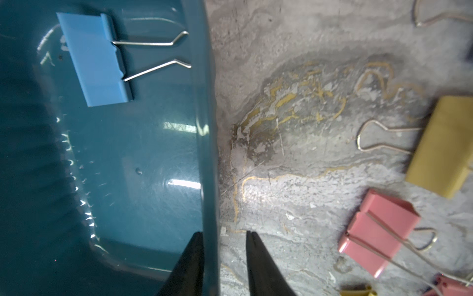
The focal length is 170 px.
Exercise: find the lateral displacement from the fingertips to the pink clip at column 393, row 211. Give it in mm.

right 106

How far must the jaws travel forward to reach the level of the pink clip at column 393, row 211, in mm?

16

